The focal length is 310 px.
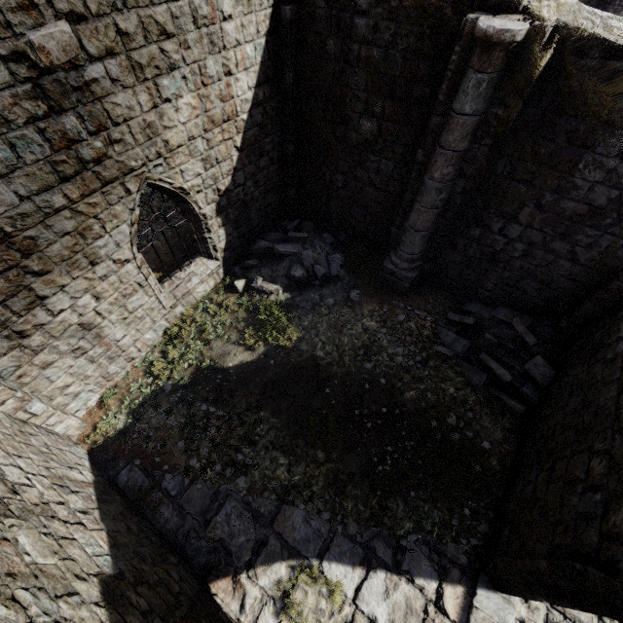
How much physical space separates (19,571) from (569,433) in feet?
25.9

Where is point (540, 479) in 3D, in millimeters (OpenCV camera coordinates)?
(4260, 3121, 5789)

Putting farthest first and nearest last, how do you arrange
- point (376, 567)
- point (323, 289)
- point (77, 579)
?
point (323, 289) > point (376, 567) > point (77, 579)

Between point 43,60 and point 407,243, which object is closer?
point 43,60

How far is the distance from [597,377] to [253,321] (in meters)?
7.77

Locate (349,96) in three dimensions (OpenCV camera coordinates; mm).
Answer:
(888, -4958, 7195)

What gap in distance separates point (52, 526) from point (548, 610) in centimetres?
827

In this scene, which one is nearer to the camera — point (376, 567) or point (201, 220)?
point (376, 567)

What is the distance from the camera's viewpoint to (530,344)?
775 centimetres

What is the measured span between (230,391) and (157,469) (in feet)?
7.34

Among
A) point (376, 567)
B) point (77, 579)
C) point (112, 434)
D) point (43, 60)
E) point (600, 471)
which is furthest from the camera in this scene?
point (112, 434)

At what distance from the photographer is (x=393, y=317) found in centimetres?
903

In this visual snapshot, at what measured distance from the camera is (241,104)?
703 centimetres

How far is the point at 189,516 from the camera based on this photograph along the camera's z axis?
6.41 metres

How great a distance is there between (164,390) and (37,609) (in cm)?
567

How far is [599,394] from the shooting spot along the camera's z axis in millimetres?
5609

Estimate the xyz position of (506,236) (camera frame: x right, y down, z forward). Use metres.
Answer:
(4.62, -1.79, 7.38)

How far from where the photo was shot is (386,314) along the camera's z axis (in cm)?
904

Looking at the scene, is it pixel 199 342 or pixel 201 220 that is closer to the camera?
pixel 201 220

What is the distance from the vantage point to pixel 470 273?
335 inches

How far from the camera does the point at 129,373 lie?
802cm

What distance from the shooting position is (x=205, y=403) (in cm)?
766

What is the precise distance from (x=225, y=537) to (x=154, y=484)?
6.29ft
